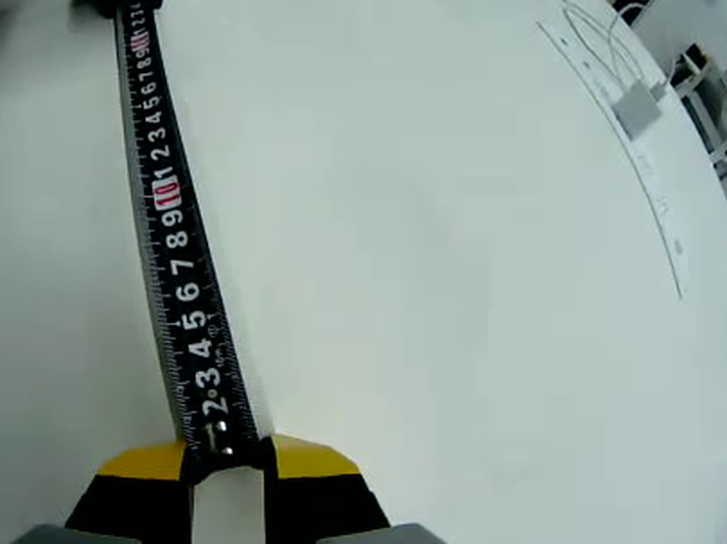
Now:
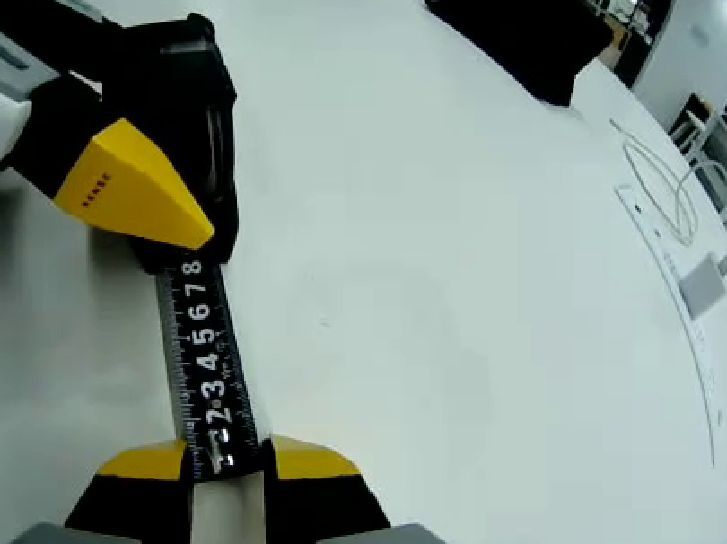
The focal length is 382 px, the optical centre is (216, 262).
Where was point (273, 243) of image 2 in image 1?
[196, 1]
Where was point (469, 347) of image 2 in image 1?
[350, 58]
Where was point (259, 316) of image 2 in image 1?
[181, 34]
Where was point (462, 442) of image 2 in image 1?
[345, 109]
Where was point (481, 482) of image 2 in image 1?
[371, 142]
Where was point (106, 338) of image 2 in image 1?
[75, 56]
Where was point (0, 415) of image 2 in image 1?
out of view
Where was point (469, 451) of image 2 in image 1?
[354, 117]
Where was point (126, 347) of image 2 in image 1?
[88, 57]
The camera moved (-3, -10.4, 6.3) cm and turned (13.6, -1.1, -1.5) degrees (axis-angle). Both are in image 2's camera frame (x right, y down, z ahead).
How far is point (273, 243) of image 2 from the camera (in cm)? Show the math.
Match in image 1: (196, 1)
Lens distortion: too large to triangulate
Estimated depth ≈ 16.9 cm
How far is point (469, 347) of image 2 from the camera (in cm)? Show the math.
Match in image 1: (350, 58)
Lens distortion: too large to triangulate
Estimated depth ≈ 13.9 cm
